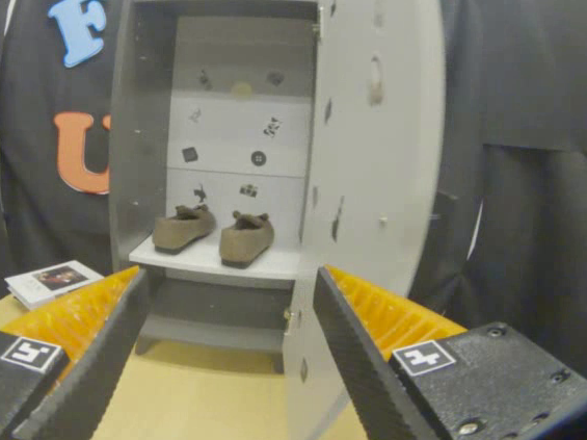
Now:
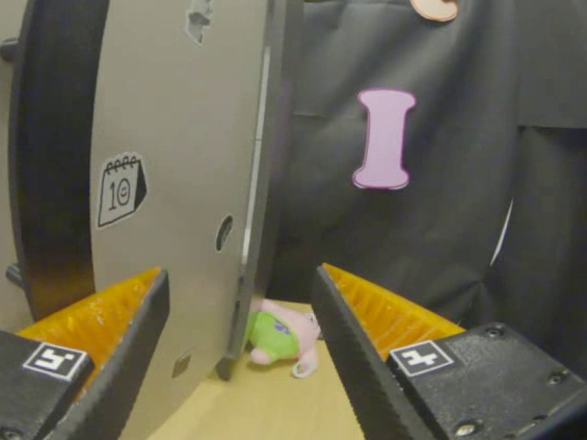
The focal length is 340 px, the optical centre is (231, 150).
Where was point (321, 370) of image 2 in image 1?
hidden
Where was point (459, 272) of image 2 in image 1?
[441, 266]
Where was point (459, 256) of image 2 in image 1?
[440, 252]
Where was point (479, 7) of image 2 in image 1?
[455, 40]
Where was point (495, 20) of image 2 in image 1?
[466, 52]
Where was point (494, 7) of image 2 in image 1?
[466, 41]
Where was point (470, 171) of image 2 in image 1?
[445, 183]
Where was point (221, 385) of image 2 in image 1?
[284, 377]
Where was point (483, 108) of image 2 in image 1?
[455, 131]
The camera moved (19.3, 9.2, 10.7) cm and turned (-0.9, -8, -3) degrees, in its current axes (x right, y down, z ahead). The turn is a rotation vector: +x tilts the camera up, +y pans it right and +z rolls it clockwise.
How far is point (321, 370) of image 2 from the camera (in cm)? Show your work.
Same point in image 1: hidden, so can't triangulate
Estimated depth: about 53.2 cm
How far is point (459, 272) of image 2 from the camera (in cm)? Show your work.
Same point in image 1: (441, 266)
Lens distortion: too large to triangulate
Estimated depth: about 84.9 cm
